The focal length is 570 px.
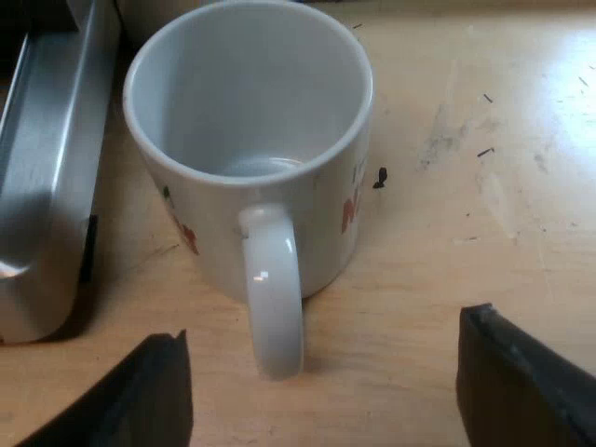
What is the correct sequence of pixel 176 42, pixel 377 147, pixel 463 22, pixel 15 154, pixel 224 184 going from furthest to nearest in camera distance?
pixel 463 22 > pixel 377 147 > pixel 15 154 > pixel 176 42 > pixel 224 184

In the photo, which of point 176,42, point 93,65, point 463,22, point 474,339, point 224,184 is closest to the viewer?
point 474,339

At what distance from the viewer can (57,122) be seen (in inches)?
9.29

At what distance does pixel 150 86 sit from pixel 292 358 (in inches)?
4.12

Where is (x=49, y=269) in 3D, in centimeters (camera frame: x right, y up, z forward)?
(-9.6, -1.3, 21.4)

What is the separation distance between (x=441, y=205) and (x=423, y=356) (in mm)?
77

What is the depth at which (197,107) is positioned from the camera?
0.230 m

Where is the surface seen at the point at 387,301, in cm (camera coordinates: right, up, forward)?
(3.6, -3.0, 25.1)

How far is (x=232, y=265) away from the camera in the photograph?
217mm

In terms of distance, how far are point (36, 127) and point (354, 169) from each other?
13.4cm

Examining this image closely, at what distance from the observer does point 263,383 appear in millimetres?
234

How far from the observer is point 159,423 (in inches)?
3.68

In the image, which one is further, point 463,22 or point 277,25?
point 463,22

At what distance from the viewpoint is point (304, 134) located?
0.832ft

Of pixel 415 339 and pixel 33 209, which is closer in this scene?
pixel 33 209

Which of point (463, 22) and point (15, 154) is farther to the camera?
point (463, 22)

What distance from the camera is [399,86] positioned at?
1.034ft

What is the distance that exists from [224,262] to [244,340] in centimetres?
4.4

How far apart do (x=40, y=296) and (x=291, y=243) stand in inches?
4.15

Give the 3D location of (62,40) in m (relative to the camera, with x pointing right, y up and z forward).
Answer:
(-0.110, 0.087, 0.259)

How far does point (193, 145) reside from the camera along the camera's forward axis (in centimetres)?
24.1

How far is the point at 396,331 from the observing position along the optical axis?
0.801 feet

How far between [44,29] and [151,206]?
92 millimetres
